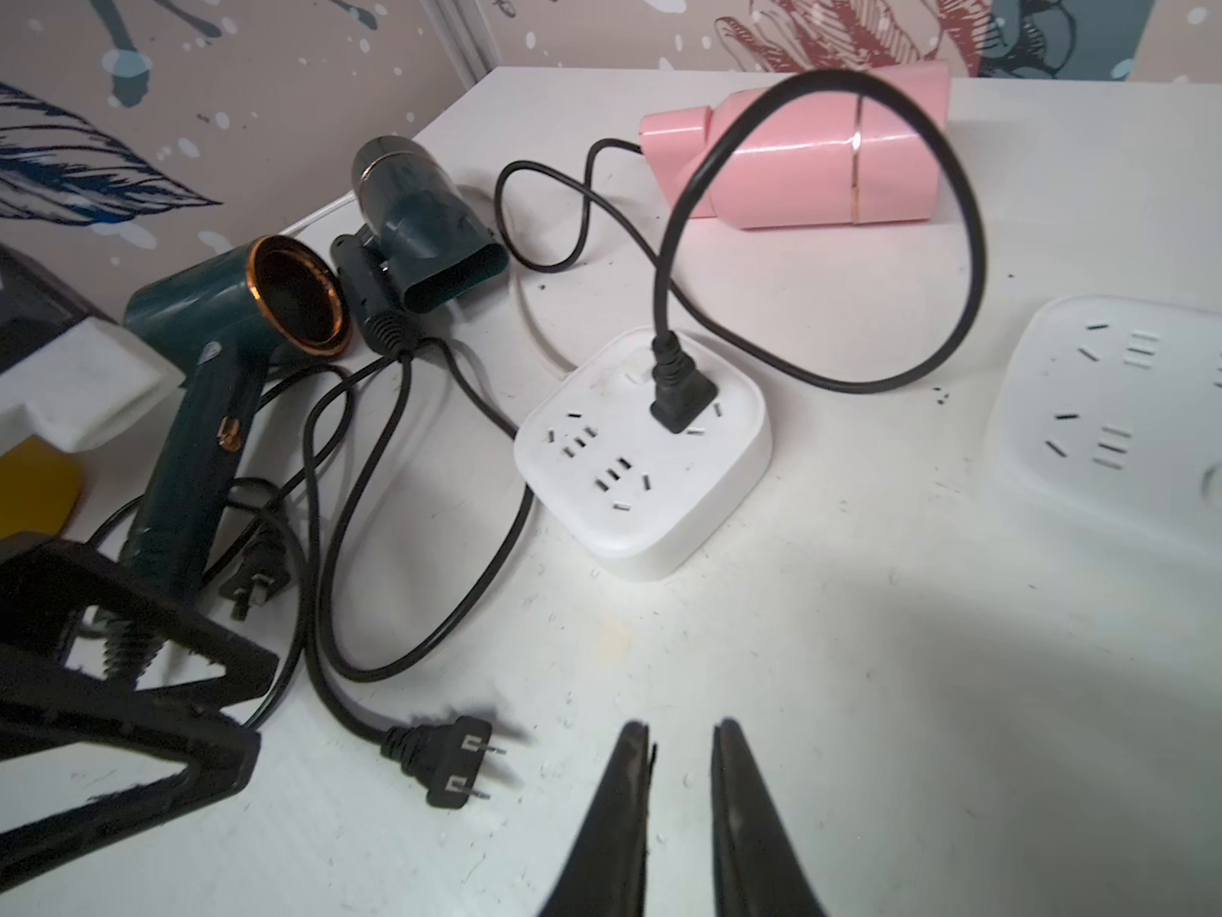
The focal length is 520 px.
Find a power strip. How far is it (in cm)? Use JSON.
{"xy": [638, 488], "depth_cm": 20.6}
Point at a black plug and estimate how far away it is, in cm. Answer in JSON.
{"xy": [440, 753], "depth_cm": 18.8}
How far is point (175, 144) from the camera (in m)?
0.46
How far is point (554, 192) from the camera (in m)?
0.41
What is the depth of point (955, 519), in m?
0.20
